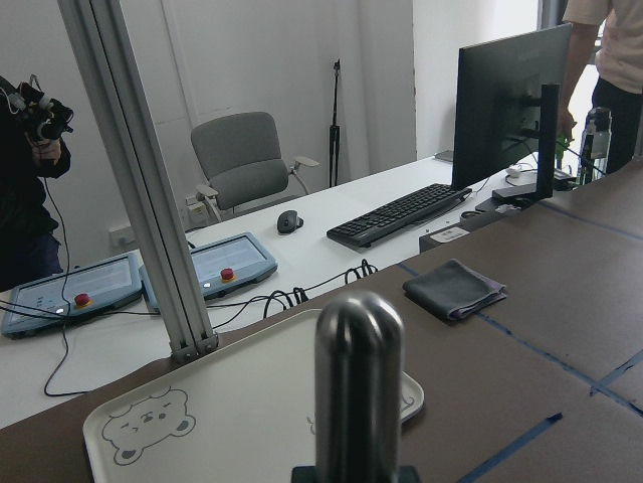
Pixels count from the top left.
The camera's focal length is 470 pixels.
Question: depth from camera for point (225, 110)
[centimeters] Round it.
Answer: 270 centimeters.

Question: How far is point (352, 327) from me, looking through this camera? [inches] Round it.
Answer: About 4 inches from the camera.

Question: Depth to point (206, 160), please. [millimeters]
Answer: 2298 millimeters, roughly.

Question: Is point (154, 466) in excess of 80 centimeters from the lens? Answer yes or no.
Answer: No

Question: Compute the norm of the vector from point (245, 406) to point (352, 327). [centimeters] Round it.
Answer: Just about 55 centimeters.

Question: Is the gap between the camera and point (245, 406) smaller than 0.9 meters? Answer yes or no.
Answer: Yes

